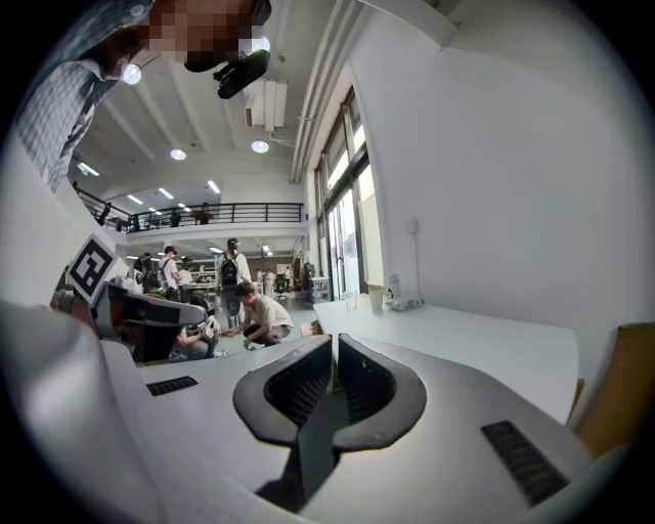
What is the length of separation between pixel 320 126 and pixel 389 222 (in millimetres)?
3445

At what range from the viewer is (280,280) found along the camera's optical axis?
191.02 inches

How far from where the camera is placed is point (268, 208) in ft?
16.289

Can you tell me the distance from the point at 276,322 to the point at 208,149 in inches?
246.44

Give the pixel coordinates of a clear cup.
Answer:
(353, 300)

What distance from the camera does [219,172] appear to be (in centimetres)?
429.8

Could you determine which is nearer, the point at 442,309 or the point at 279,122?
the point at 442,309

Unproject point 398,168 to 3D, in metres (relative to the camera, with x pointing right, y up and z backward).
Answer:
(0.504, 0.713, -1.048)

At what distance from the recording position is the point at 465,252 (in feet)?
2.096

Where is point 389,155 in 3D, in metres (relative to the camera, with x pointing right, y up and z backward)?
(0.471, 0.889, -1.121)

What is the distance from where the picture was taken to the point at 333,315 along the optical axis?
2.494 ft

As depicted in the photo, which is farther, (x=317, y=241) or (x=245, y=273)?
(x=317, y=241)

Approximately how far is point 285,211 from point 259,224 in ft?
3.288

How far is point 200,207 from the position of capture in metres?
4.337

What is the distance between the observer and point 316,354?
8.9cm

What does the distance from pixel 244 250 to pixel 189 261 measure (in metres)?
2.121

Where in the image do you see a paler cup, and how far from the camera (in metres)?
(376, 298), 0.808 metres

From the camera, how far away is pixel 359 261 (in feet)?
7.662

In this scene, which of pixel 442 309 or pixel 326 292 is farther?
pixel 326 292
